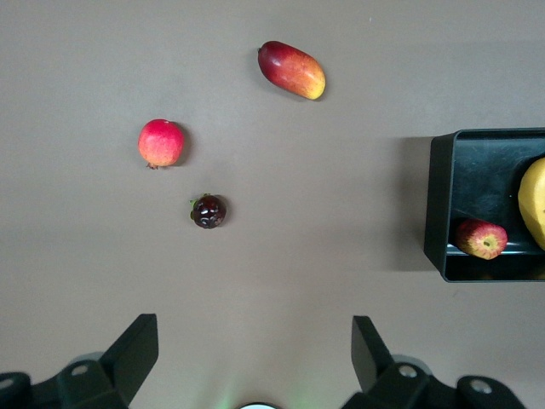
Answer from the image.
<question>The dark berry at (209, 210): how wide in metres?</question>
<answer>0.058</answer>
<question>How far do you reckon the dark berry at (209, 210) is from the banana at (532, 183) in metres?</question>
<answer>0.558</answer>
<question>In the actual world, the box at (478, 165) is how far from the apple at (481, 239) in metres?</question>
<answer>0.135</answer>
